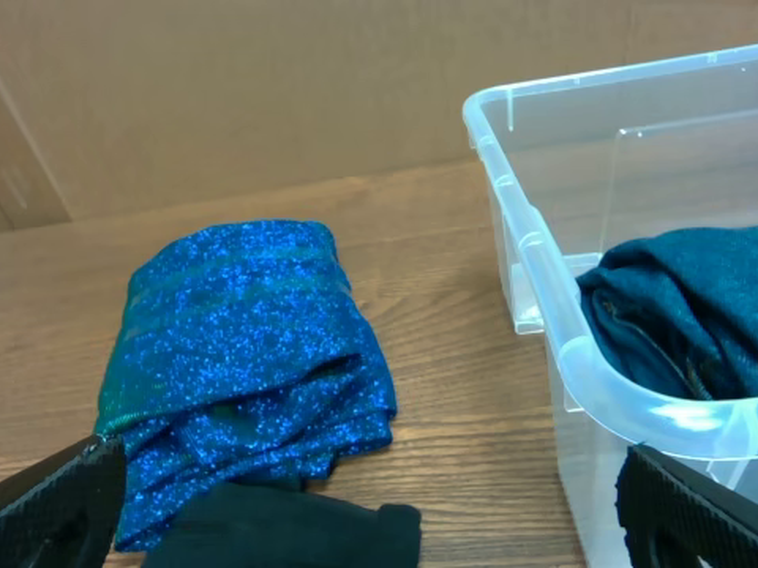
Prompt: How far to the left or right of where the gripper is pointing is the blue sparkly garment seen at (250, 395)?
Response: Left: 6.1 cm

Prompt: Distance of the container seen at (717, 139) from the gripper fingertips?
Response: About 35.0 cm

Prompt: What vertical jog, in the gripper's frame, puts the fingertips in line with the black garment seen at (247, 526)?
Response: Down: 12.1 cm

Prompt: Is the black garment seen at (247, 526) positioned to the left or right of the gripper in this frame?
Response: Left

Prompt: Camera distance of the black garment seen at (247, 526)?
Response: About 22.4 cm

